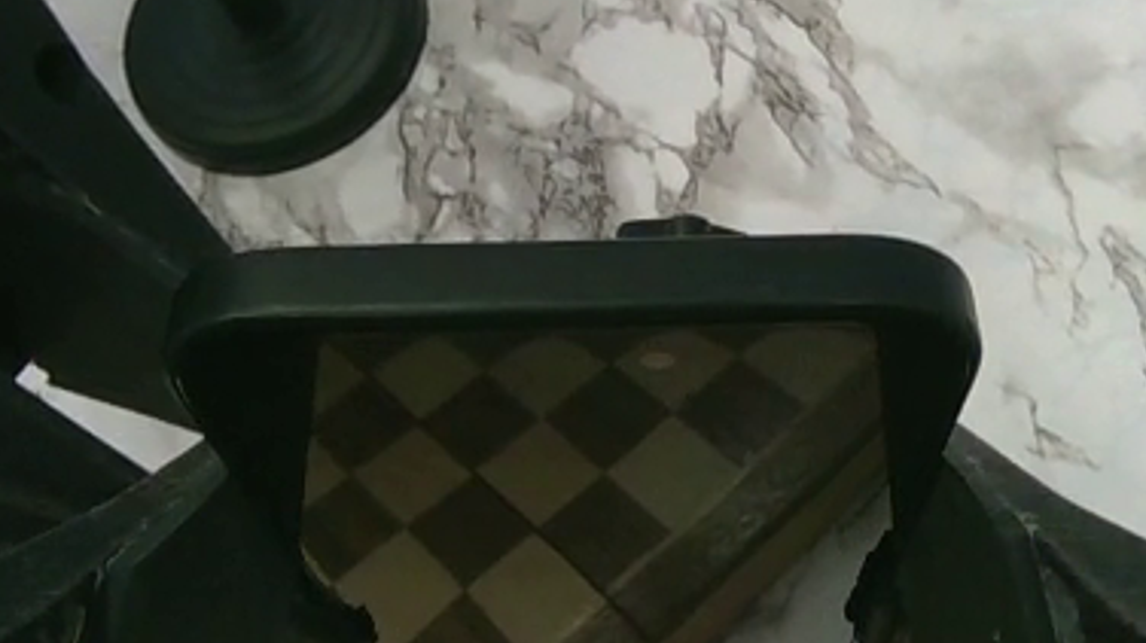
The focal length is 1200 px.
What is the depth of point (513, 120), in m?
0.414
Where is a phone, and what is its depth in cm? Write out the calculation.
Pixel: (562, 458)
Edge pixels: (250, 490), (927, 479)
Apparent size = sqrt((927 - 250)^2 + (490 - 479)^2) = 677 px
Physical size: about 7.0 cm
Distance from the camera = focal length * physical size / apparent size = 1200 * 7.0 / 677 = 12.4 cm
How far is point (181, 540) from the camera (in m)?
0.108
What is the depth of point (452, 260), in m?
0.098
